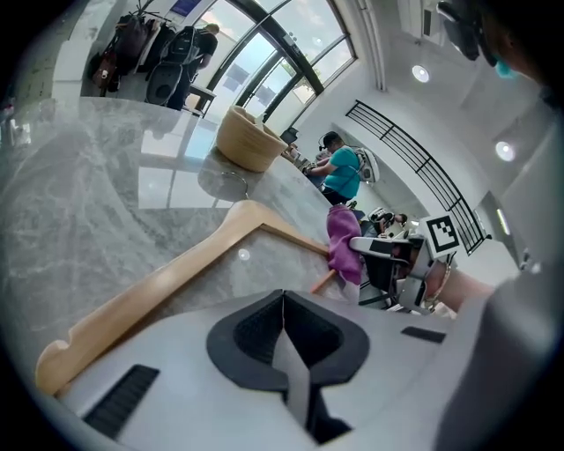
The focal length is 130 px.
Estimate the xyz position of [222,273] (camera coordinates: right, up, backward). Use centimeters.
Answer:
(-5.2, -4.3, -10.9)

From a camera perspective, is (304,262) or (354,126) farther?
(354,126)

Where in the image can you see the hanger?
[177,273]

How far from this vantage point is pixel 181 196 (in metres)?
0.128

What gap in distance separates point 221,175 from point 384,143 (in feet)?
16.682

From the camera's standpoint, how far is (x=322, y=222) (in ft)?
1.326

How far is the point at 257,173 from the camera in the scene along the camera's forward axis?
31.1cm

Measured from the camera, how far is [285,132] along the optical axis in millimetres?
3000

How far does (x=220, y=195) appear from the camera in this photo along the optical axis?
172 mm

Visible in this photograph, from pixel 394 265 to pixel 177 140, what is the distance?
450 millimetres

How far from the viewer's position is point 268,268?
149 millimetres

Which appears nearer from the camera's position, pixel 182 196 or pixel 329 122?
pixel 182 196

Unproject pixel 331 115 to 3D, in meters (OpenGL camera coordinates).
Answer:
(1.679, 3.628, -3.523)

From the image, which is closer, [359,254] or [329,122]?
[359,254]

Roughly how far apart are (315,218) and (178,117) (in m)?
0.482

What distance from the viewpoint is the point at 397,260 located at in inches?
7.06

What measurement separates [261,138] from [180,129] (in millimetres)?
191

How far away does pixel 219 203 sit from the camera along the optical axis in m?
0.162
